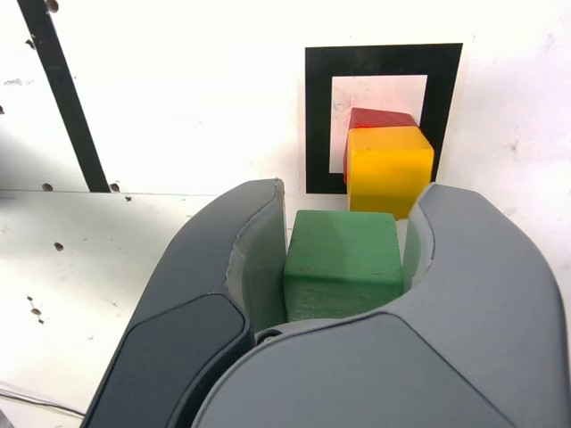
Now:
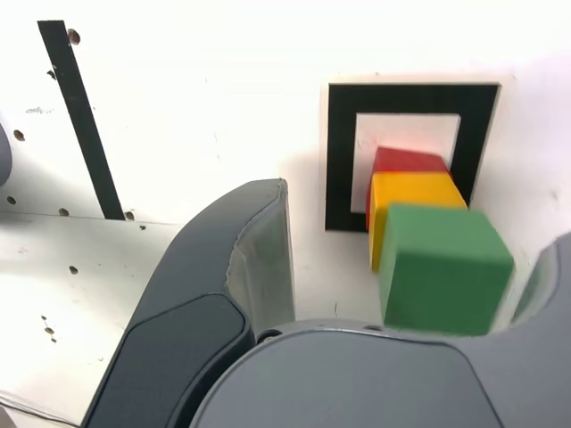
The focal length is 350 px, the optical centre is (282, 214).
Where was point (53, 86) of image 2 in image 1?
[32, 55]
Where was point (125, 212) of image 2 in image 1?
[110, 184]
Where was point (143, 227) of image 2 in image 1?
[128, 199]
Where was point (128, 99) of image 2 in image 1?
[109, 68]
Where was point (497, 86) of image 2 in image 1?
[461, 46]
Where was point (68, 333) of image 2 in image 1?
[56, 314]
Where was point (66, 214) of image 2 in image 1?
[50, 189]
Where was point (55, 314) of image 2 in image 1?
[41, 293]
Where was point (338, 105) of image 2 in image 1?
[314, 70]
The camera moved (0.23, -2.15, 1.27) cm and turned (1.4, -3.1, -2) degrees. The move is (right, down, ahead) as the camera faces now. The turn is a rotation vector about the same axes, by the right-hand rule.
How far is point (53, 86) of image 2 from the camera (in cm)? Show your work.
Same point in image 1: (32, 55)
Lens distortion: small
Without the rotation = (32, 55) rotated by (-1.4, 3.1, 2) degrees = (67, 63)
Parallax in y = 63 - 86 = -23 px
Pixels from centre = 63 - 214 = -151 px
Depth = (focal length * move down - pixels from centre * move ahead) / parallax = (350 * (-2.15) - (-151) * 1.27) / (-23) = (-752.5 - (-191.77)) / (-23) = -560.73 / (-23) = 24.4 cm
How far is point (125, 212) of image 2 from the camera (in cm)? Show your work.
Same point in image 1: (110, 184)
Lens distortion: small
Without the rotation = (110, 184) rotated by (-1.4, 3.1, 2) degrees = (134, 188)
Parallax in y = 188 - 212 = -24 px
Pixels from centre = 188 - 214 = -26 px
Depth = (focal length * move down - pixels from centre * move ahead) / parallax = (350 * (-2.15) - (-26) * 1.27) / (-24) = (-752.5 - (-33.02)) / (-24) = -719.48 / (-24) = 30.0 cm
